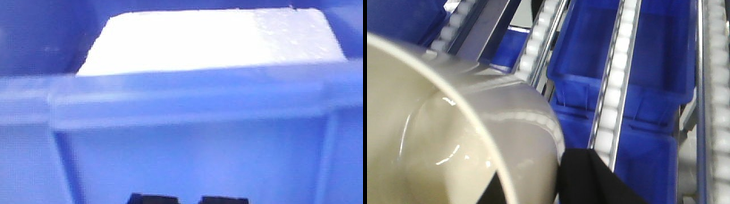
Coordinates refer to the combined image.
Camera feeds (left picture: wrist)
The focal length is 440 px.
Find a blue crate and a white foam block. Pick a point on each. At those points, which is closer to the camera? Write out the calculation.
Blue crate: pixel (186, 140), depth ~ 23.0 cm
White foam block: pixel (208, 41), depth ~ 46.7 cm
Depths: 23.0 < 46.7
Closer to the camera: blue crate
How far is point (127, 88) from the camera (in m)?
0.209
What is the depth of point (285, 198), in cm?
25.7
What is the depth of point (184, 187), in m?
0.251
